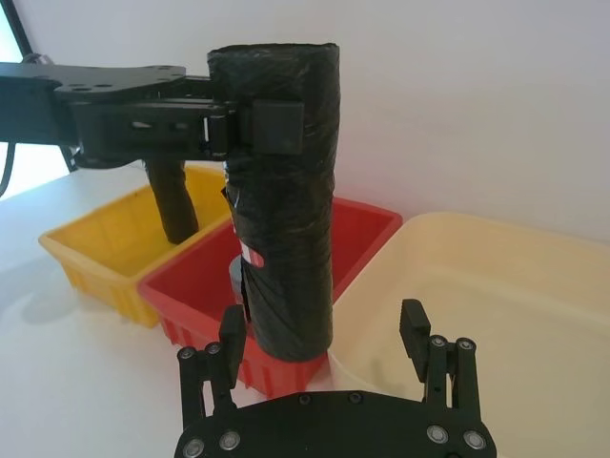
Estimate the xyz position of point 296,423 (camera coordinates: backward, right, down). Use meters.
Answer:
(-0.103, -0.003, 0.054)

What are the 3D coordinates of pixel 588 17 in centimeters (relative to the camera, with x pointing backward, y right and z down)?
(-32.0, 24.3, -18.2)

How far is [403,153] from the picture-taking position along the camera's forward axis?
1.586 ft

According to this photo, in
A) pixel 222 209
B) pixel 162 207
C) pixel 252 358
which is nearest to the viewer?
pixel 252 358

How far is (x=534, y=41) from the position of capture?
0.35 m

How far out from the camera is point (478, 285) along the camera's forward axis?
43.1cm

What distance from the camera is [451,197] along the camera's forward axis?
473mm

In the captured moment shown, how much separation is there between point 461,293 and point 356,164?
0.731ft

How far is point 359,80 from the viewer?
47.0 centimetres

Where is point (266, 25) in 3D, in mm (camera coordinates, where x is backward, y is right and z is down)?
(-497, -54, -272)

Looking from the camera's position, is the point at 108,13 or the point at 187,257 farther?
the point at 108,13

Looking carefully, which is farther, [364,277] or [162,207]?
[162,207]

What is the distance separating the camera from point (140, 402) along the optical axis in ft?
1.10

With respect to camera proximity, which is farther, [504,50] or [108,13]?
[108,13]

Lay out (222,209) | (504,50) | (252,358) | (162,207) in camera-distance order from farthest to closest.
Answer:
(222,209), (162,207), (504,50), (252,358)

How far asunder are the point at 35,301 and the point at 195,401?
42.1 cm

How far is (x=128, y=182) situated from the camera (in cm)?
68.0

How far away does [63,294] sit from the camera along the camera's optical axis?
44.4 centimetres

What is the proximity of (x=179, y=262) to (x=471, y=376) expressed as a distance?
31.8cm

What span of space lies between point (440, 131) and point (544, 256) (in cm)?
17.9

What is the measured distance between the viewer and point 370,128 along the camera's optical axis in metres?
0.49

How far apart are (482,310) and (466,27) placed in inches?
11.65

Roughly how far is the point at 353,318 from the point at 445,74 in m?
0.28
